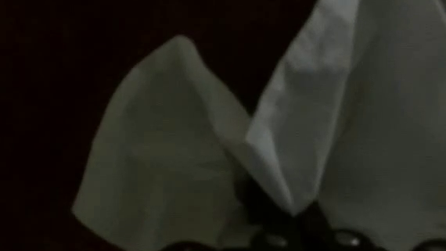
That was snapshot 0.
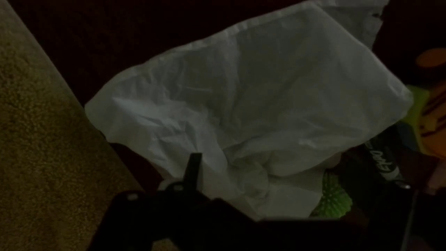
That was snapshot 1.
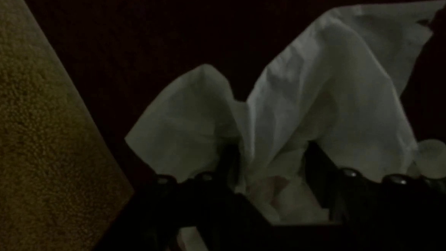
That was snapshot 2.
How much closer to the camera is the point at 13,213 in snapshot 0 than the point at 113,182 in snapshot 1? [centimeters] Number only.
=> 2.4
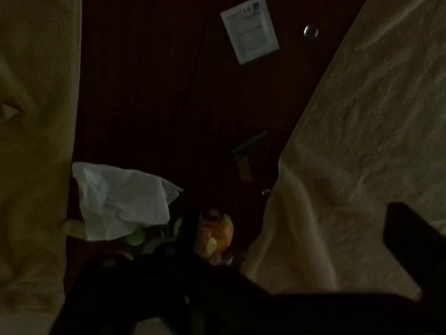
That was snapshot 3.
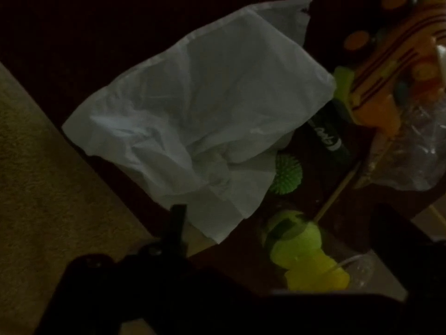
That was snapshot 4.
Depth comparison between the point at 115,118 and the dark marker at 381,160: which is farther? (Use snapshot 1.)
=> dark marker at 381,160
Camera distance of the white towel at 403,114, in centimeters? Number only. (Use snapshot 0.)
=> 15.8
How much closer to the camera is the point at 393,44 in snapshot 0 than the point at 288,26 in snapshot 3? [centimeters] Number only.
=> 33.4
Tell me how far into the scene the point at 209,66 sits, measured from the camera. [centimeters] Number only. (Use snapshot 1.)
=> 15.5
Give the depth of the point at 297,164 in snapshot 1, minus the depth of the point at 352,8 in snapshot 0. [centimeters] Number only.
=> 3.1
